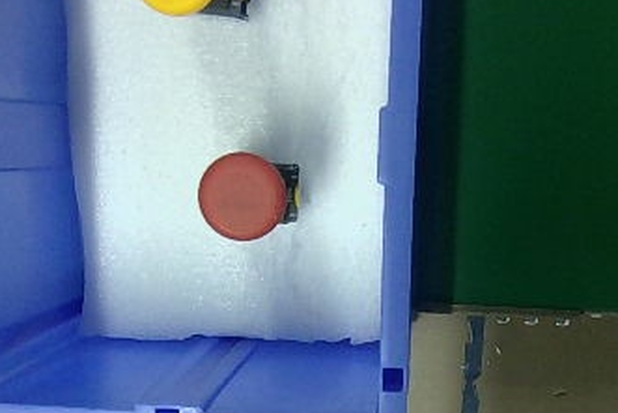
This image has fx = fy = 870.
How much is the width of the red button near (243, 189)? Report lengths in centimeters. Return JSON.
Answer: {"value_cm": 3.8}
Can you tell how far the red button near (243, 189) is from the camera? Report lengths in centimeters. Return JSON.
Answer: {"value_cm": 37.4}
